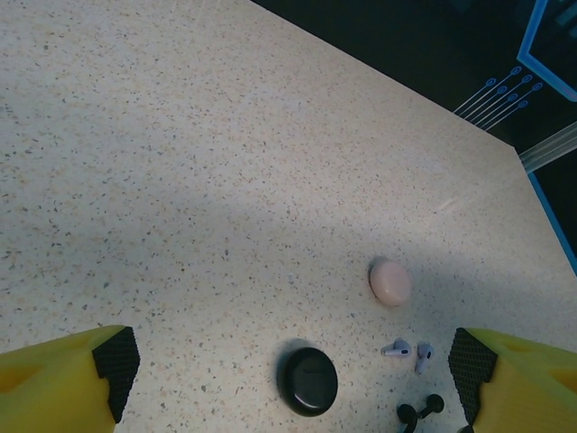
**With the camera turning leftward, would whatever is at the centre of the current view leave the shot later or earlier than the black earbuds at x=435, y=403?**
Later

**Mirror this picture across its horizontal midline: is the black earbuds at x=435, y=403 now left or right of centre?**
Right

